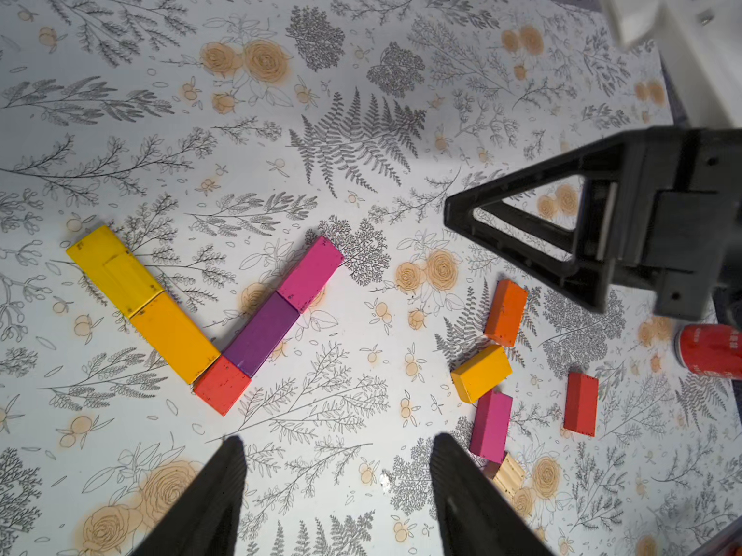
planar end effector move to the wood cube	Right: 16.9 centimetres, then down: 22.6 centimetres
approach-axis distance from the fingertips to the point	11.5 centimetres
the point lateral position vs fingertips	Left: 8.3 centimetres
